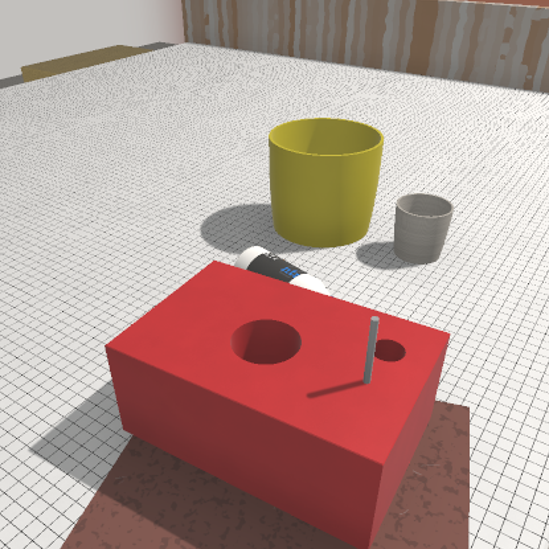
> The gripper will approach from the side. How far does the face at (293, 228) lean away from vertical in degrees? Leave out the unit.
6
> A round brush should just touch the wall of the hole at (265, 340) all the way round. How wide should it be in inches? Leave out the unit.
1.7
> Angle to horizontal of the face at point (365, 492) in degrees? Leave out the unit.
90
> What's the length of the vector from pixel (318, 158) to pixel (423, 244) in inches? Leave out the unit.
5.0
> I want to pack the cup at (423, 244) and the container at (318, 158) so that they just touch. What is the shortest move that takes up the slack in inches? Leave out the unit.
1.1
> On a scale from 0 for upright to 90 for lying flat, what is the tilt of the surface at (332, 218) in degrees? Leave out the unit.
4
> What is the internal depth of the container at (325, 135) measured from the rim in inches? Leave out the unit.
3.7
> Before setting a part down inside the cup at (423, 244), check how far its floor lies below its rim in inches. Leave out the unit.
1.8
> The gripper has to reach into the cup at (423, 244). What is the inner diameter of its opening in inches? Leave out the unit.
1.9
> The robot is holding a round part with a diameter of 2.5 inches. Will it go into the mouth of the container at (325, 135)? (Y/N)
Y
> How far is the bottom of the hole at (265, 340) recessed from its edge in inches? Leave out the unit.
1.1
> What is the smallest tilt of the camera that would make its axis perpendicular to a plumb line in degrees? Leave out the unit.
32
